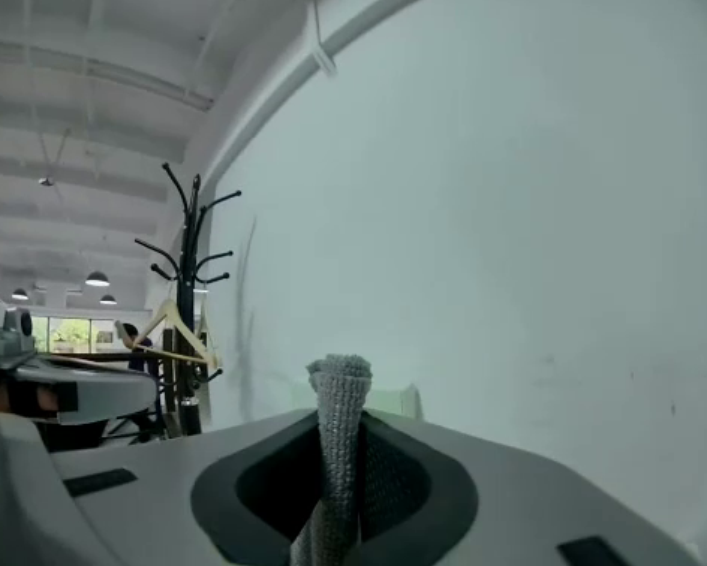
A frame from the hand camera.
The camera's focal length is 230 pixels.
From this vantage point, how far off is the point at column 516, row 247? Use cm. Around 31.5 centimeters
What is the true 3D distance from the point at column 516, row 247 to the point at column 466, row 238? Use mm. Around 81 millimeters
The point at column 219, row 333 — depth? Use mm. Around 975 millimeters
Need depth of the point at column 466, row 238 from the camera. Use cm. Around 36.6 centimeters
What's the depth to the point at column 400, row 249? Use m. Around 0.441 meters
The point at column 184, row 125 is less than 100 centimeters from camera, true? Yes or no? No
